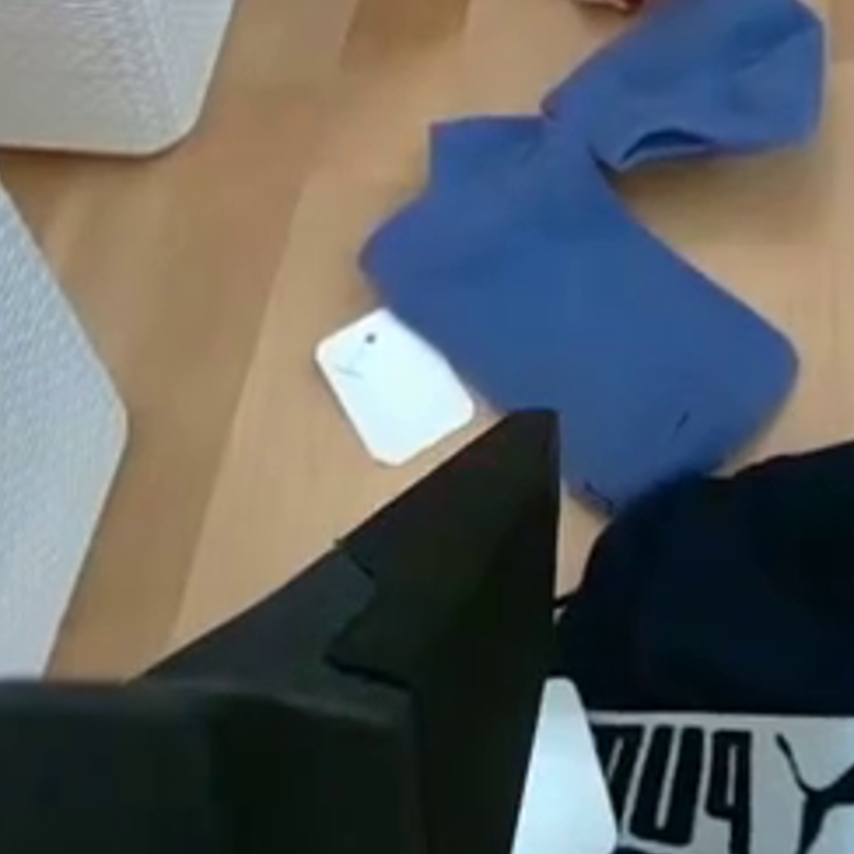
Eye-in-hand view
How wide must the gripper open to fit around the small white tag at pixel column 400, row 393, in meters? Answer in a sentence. Edge to edge, the small white tag at pixel column 400, row 393 spans 0.033 meters.
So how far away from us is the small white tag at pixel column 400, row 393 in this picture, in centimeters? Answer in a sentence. The camera is separated from the small white tag at pixel column 400, row 393 by 35.0 centimeters.
